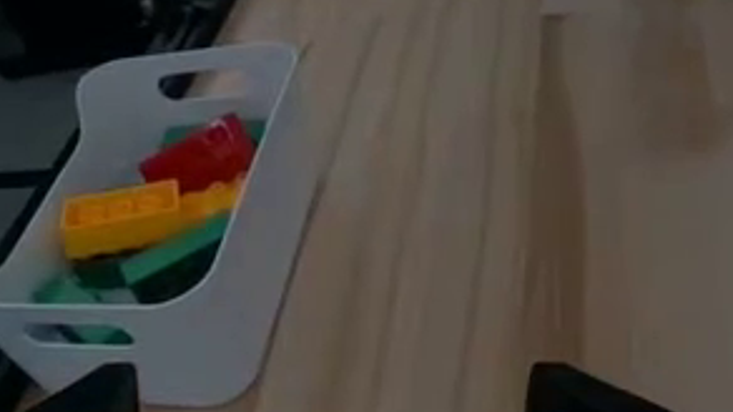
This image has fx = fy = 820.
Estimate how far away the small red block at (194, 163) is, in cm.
47.0
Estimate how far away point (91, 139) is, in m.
0.49
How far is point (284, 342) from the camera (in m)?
0.41
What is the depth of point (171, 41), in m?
0.65
